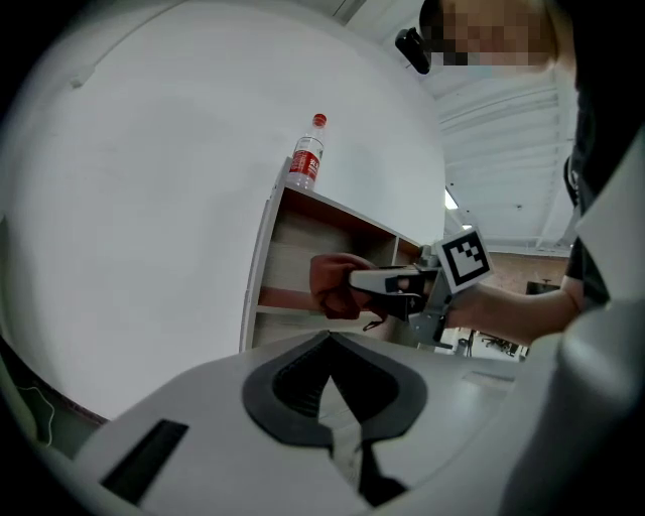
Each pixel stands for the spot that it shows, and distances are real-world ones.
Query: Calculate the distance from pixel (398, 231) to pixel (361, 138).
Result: 383 mm
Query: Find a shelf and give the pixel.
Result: (303, 265)
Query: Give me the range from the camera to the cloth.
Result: 234 mm
